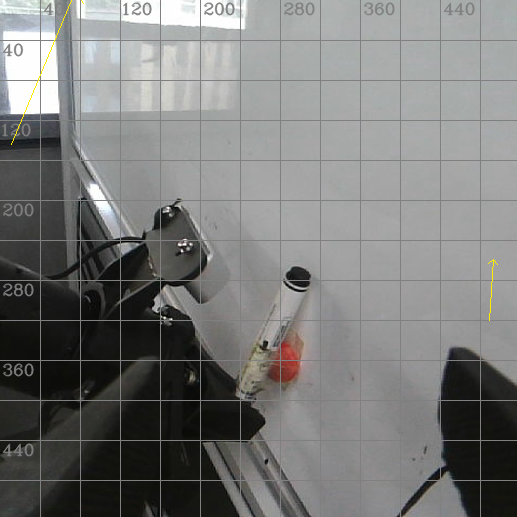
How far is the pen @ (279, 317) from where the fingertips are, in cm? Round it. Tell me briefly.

About 21 centimetres.

